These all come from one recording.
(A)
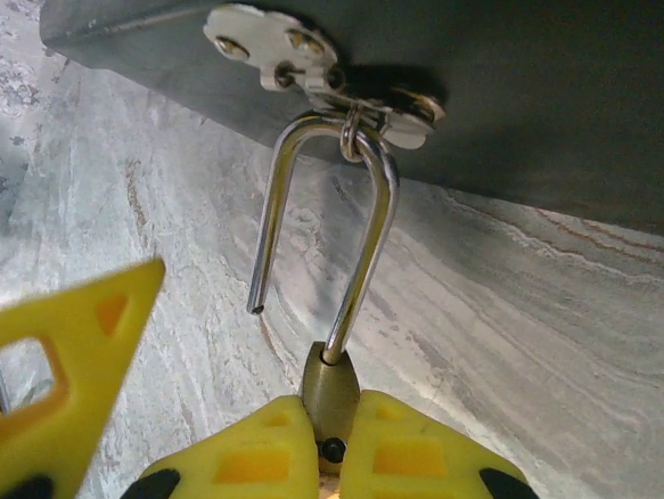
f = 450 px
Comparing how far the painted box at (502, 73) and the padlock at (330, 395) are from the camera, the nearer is the painted box.
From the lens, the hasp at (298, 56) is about 7 cm away.
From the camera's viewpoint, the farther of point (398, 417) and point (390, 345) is point (390, 345).
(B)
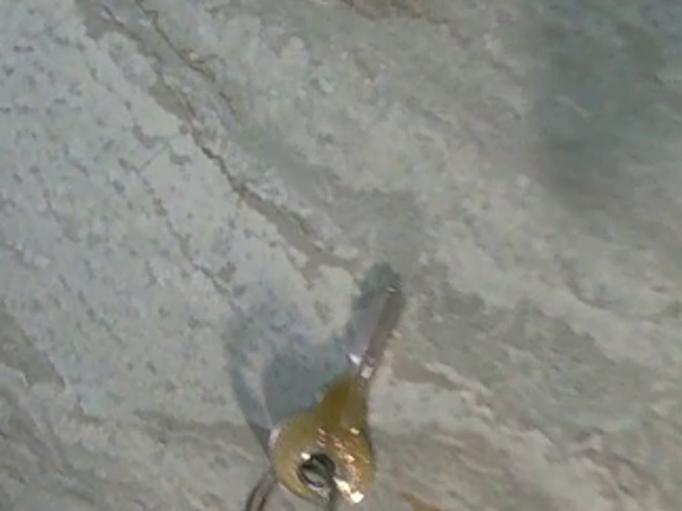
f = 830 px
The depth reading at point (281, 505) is 13 cm.
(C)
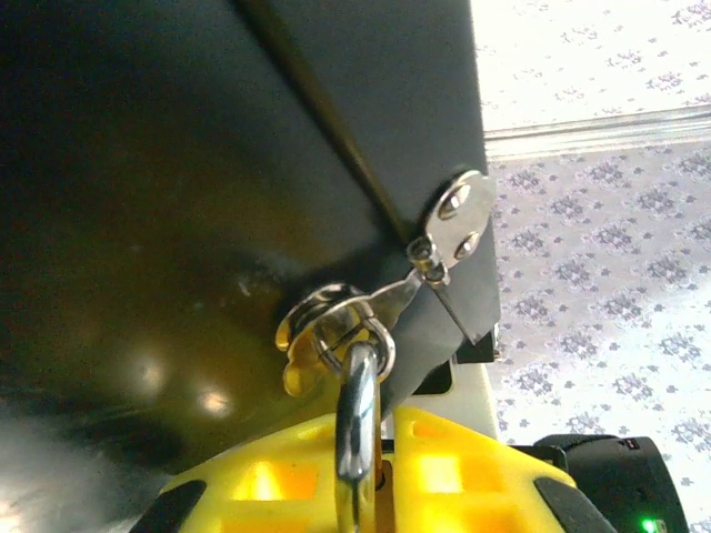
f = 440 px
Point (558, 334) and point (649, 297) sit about 14 cm from each other.
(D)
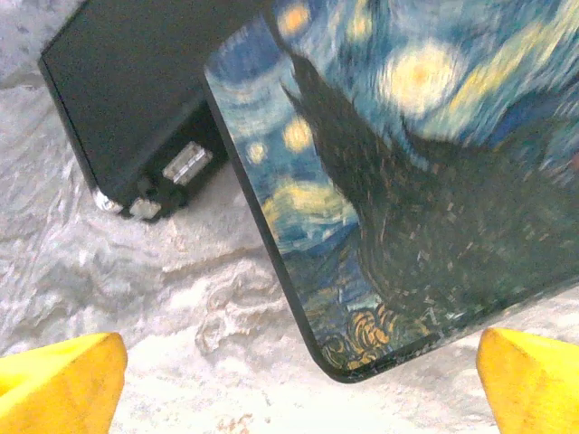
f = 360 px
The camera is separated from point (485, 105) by 13 cm.
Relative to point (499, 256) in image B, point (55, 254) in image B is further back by 3 cm.
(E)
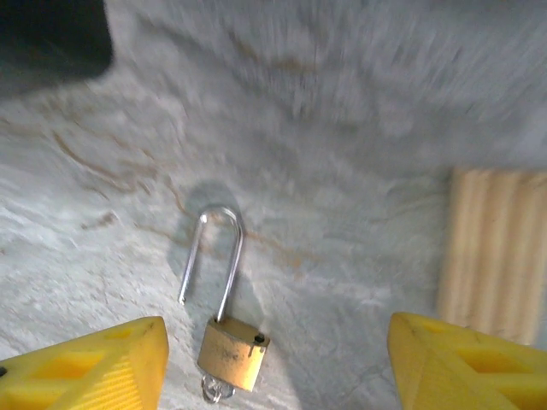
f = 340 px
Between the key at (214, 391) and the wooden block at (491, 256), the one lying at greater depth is the key.
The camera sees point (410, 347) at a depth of 8 cm.
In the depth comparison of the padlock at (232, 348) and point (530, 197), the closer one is point (530, 197).
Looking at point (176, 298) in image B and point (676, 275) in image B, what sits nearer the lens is point (676, 275) in image B.
